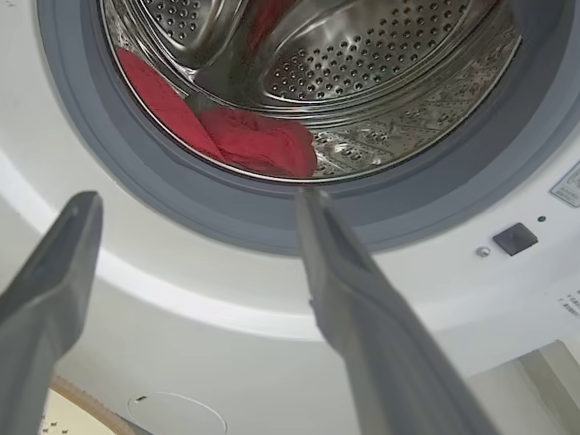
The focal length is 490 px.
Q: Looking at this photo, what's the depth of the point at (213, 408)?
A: About 21.1 inches.
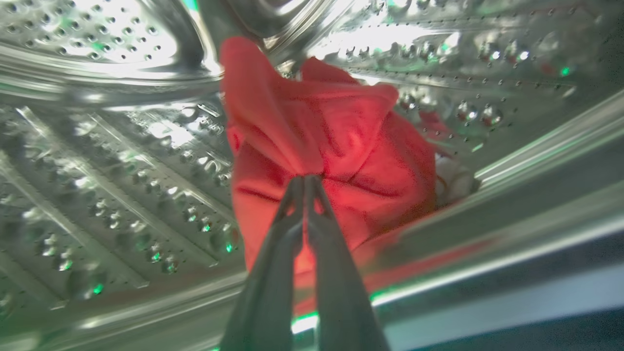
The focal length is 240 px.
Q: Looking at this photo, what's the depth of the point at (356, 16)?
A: About 11.2 inches.
